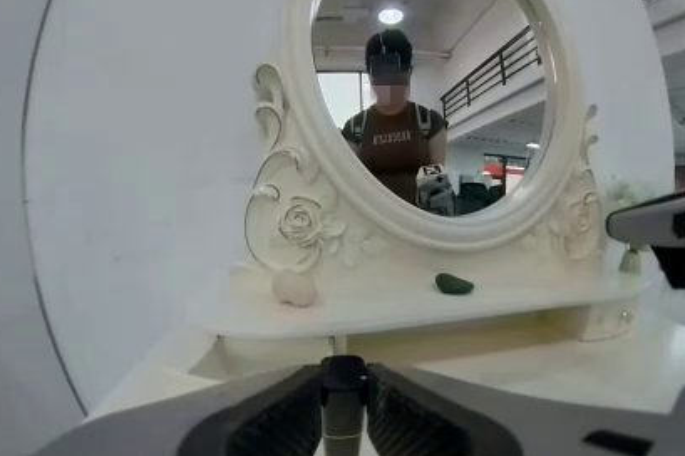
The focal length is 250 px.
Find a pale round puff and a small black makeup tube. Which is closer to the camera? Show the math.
Pale round puff: pixel (295, 287), depth ≈ 29.3 cm
Small black makeup tube: pixel (342, 419), depth ≈ 9.6 cm
Comparison: 9.6 < 29.3
Closer: small black makeup tube
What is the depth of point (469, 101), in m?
4.919
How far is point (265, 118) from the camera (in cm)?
33.5
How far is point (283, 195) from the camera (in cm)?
35.9
